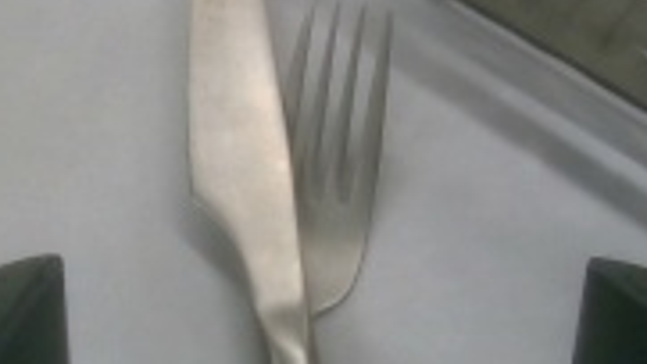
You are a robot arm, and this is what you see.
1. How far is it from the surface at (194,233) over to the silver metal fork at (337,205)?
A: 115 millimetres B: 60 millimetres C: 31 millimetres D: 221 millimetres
C
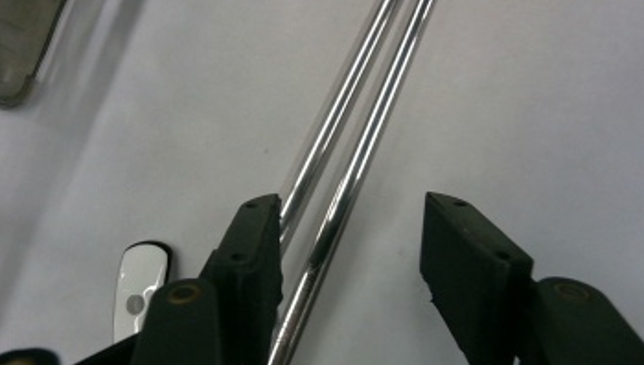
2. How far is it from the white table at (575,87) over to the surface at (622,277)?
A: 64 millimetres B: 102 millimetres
A
